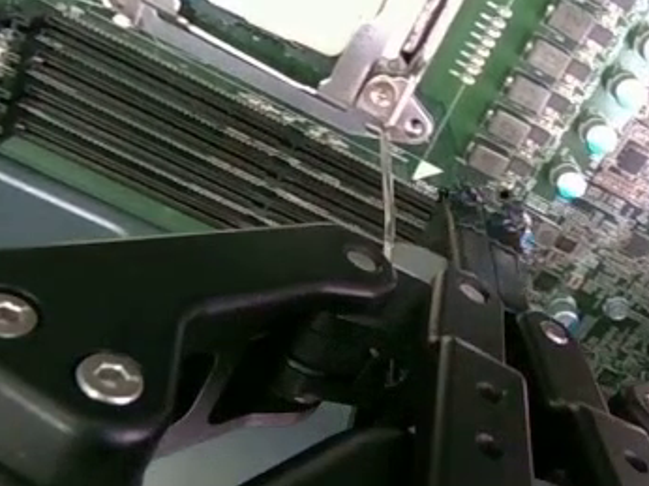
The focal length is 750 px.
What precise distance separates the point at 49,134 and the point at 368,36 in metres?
0.094

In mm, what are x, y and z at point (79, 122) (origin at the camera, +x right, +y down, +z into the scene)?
(-67, -33, 216)

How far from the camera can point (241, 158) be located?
0.215m

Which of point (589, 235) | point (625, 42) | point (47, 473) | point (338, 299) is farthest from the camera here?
point (589, 235)

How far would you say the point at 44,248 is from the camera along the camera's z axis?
0.087 m

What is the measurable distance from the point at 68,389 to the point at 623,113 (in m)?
0.168

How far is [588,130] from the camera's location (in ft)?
0.632

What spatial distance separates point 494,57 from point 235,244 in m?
0.119

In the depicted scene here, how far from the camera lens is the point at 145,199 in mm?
225

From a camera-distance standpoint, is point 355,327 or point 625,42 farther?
point 625,42

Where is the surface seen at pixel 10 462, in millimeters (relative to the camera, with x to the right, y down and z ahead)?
(-29, 21, 72)

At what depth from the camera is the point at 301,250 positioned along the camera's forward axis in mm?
107

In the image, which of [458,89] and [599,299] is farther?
[599,299]

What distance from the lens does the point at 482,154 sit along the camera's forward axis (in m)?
0.200

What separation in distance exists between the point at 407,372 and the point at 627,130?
0.423 ft

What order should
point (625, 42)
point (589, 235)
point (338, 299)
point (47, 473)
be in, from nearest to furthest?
point (47, 473) < point (338, 299) < point (625, 42) < point (589, 235)

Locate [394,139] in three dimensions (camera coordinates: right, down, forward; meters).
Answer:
(0.020, -0.028, 0.208)

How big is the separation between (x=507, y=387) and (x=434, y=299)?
24mm

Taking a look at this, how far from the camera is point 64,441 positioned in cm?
6.8

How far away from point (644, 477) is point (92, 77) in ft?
0.576

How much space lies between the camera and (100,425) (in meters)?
0.068

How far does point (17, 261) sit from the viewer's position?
8.4 centimetres

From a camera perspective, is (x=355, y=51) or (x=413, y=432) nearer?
(x=413, y=432)
